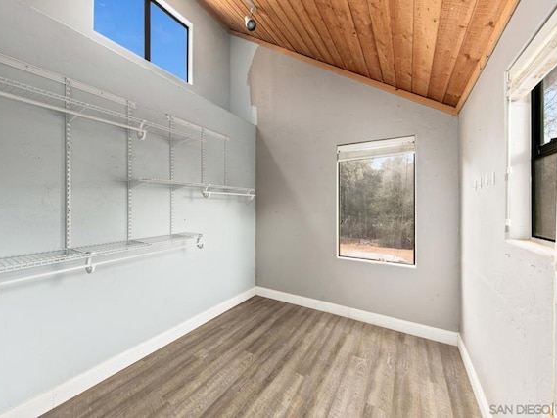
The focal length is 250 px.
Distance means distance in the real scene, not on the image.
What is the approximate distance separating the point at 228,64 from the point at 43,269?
12.0ft

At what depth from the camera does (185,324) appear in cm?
251

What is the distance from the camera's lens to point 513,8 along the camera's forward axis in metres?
1.22

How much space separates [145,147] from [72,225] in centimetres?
86

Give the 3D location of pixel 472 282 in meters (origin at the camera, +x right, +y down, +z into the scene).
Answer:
(1.51, 0.57, 1.98)

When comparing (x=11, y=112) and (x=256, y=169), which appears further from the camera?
(x=256, y=169)

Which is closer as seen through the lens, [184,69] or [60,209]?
[60,209]

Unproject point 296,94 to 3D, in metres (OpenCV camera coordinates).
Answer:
(0.23, -1.55, 3.32)

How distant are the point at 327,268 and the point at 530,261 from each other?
217 cm

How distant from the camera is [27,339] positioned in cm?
145

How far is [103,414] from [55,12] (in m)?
3.16

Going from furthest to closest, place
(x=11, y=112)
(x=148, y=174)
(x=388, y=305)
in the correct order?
(x=388, y=305)
(x=148, y=174)
(x=11, y=112)

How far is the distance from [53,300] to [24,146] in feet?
3.27

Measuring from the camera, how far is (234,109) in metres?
3.84

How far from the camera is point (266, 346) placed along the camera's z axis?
2365 millimetres

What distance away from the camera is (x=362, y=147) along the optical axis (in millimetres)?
2930

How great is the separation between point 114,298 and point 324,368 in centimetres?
181

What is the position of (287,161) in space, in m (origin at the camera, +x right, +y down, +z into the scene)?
(0.11, -0.66, 3.39)

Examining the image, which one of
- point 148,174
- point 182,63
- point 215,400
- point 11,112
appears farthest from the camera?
point 182,63

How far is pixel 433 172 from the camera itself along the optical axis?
101 inches

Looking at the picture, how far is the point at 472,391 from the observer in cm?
184

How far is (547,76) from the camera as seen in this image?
3.76 ft

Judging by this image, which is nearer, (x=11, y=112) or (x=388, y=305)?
(x=11, y=112)
